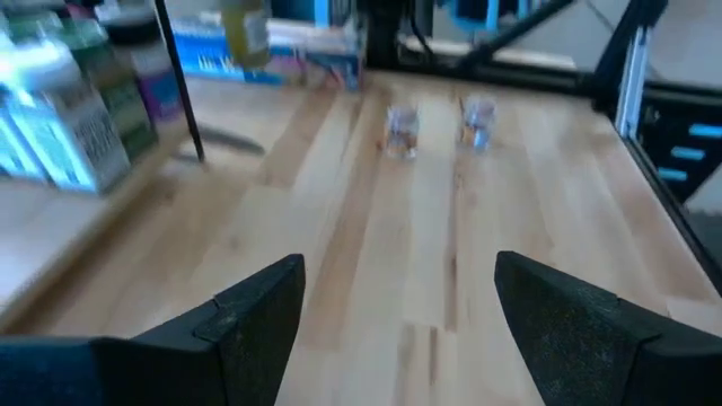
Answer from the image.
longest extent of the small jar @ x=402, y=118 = 2.3 in
